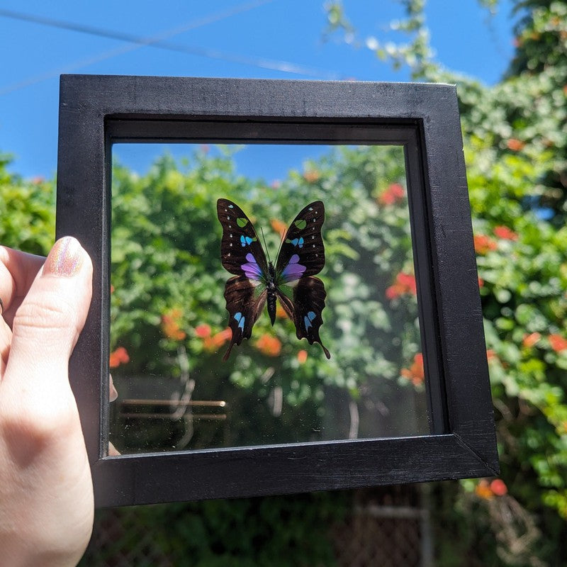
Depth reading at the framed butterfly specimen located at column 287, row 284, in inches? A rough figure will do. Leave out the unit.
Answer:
12
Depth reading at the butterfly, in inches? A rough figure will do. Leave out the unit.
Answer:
12
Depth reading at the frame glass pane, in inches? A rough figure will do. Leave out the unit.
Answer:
12
